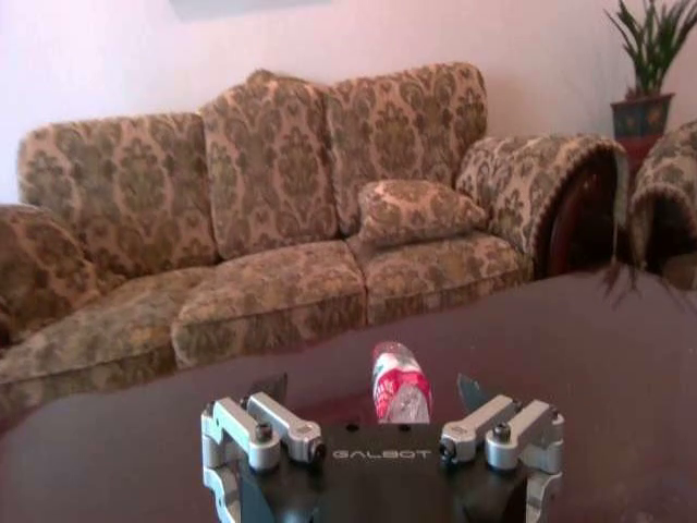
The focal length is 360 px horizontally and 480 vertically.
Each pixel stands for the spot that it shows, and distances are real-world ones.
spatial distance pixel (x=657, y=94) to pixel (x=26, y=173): 288 centimetres
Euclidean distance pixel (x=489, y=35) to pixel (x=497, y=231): 105 centimetres
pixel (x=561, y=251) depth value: 111 centimetres
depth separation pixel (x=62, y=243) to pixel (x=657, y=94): 51 centimetres
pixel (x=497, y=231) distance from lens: 122 centimetres
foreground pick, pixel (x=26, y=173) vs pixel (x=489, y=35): Pixel (x=26, y=173)
